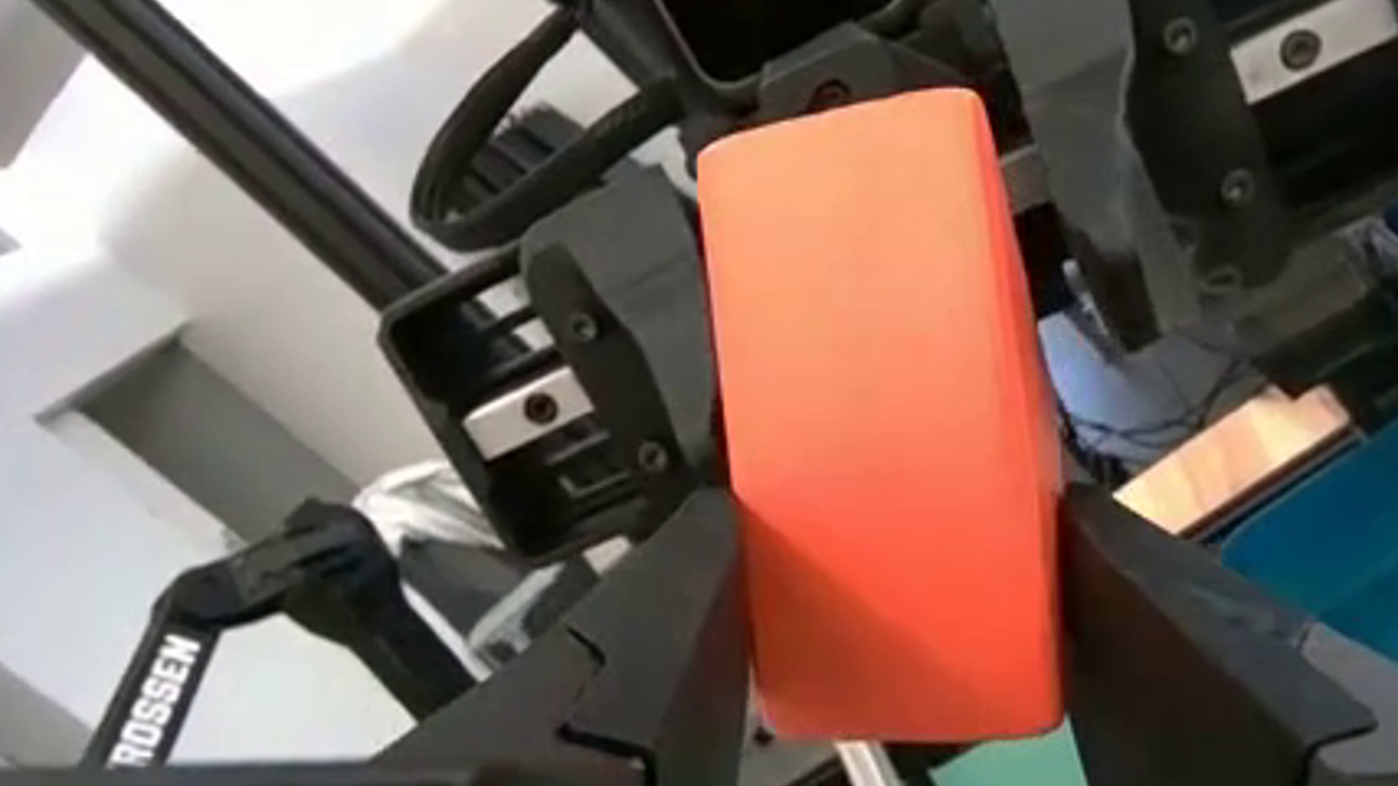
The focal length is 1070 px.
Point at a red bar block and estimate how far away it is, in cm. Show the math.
Location: (879, 407)
Endpoints: (850, 106), (928, 743)
Size in pixels = sqrt((928 - 850)^2 + (743 - 106)^2) = 642 px
Actual size ≈ 6.1 cm
Depth = focal length * actual size / size in pixels = 1070 * 6.1 / 642 = 10.2 cm
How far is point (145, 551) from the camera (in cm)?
338.8
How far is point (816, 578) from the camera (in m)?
0.101
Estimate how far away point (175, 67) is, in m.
0.547
